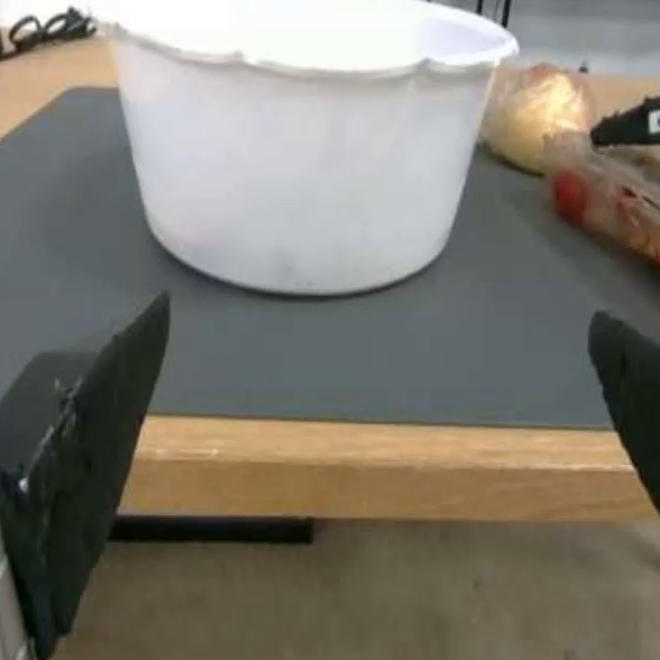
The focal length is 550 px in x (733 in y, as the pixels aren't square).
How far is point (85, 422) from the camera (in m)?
0.09
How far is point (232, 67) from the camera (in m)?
0.22
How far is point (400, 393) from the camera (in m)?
0.23
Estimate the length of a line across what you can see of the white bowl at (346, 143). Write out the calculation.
Physical size ≈ 17.4 cm
Edges: (127, 122), (470, 155)
Apparent size = √((470 − 127)² + (155 − 122)²) = 345 px
